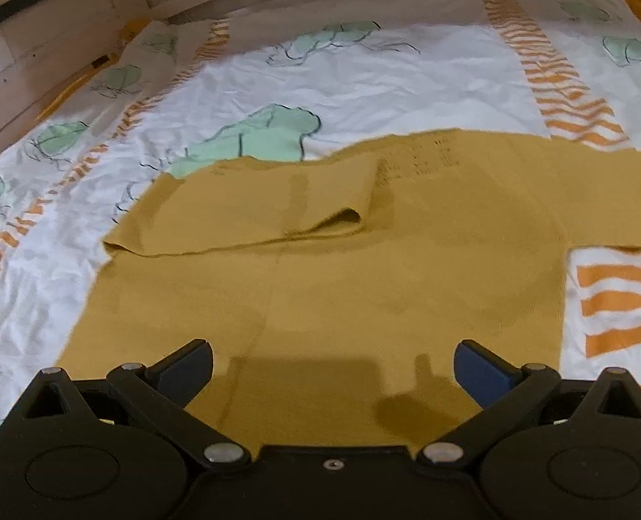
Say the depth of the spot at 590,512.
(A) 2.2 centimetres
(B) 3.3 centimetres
B
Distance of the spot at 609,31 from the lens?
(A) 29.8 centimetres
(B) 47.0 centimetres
B
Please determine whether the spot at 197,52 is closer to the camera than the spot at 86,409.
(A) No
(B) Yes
A
